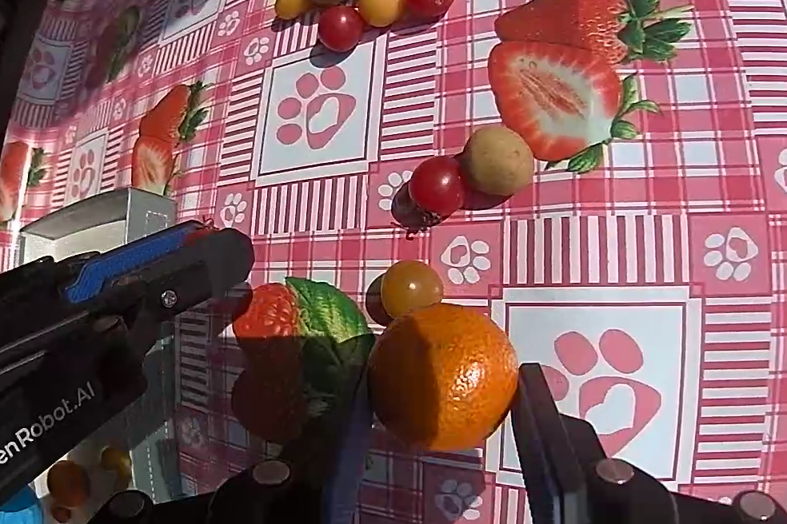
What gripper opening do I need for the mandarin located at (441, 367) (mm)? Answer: 35 millimetres
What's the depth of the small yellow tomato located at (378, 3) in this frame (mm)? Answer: 204 millimetres
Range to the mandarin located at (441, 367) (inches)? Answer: 4 inches
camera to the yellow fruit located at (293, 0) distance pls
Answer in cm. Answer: 23 centimetres
